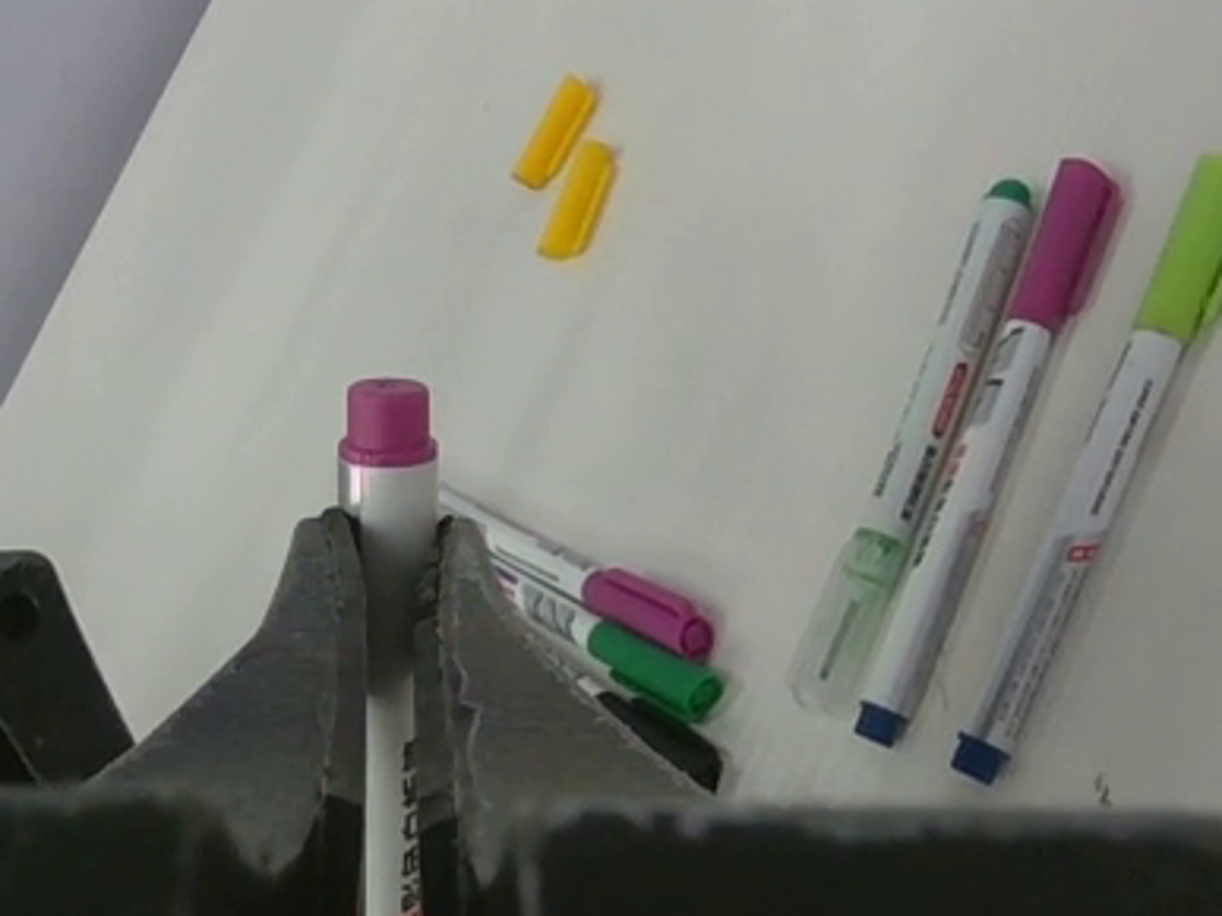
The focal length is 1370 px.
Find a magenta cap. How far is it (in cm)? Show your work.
Pixel: (1075, 222)
Opposite edges: (1040, 324), (1093, 165)
Apparent size = √((1093 − 1040)² + (324 − 165)²) = 168 px
True size ≈ 3.9 cm
Depth = focal length × true size ÷ apparent size = 1370 × 3.9 ÷ 168 = 31.8 cm
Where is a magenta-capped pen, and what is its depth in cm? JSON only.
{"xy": [611, 592], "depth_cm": 36.3}
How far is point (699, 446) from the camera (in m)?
0.372
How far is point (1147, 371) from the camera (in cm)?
27.8
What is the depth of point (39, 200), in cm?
81.9
